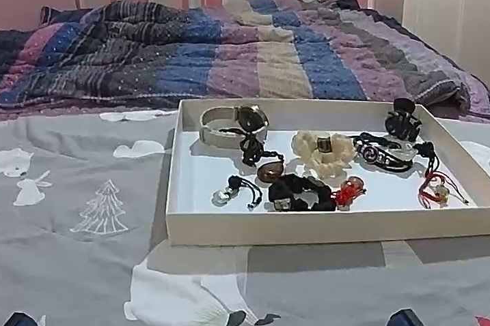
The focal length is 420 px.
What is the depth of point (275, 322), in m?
0.28
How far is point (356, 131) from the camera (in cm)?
52.2
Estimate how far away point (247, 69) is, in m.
1.37
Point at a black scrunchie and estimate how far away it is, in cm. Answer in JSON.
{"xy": [287, 190], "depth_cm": 38.0}
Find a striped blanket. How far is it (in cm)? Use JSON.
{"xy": [143, 54], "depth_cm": 158.4}
